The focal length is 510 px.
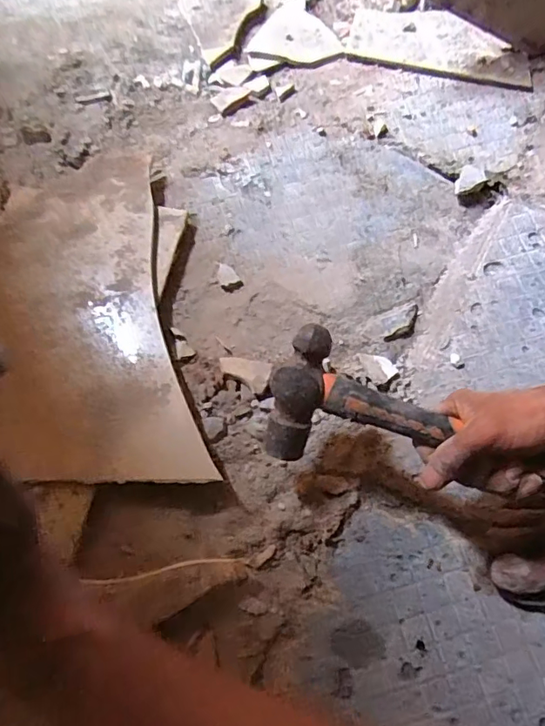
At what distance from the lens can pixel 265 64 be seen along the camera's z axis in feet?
2.364

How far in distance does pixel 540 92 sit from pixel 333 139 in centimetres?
29.3

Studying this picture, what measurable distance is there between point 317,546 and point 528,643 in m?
0.209

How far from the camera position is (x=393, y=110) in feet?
2.240

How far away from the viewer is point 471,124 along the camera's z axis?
665mm

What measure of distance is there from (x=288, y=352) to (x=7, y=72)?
0.572 meters

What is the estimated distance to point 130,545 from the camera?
47.8cm

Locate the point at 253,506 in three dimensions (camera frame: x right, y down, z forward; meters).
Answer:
(-0.017, 0.140, 0.496)

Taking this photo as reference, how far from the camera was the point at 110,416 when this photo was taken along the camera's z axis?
507 millimetres

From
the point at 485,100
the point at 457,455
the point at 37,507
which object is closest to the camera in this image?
the point at 457,455

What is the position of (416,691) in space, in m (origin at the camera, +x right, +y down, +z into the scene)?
(0.126, 0.287, 0.425)

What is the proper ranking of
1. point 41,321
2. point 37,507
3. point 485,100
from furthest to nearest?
point 485,100
point 41,321
point 37,507

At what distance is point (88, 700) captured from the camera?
439 mm

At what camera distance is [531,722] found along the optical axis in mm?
410

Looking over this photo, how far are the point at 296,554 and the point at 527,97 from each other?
0.657 metres

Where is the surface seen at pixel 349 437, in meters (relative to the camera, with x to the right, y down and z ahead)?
(0.079, 0.076, 0.510)

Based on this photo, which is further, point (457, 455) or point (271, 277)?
point (271, 277)

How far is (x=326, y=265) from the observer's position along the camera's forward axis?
0.599 metres

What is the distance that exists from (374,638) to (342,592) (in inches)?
1.88

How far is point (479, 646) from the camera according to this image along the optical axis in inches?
17.12

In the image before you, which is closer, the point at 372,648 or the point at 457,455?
the point at 457,455

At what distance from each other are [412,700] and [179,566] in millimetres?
233
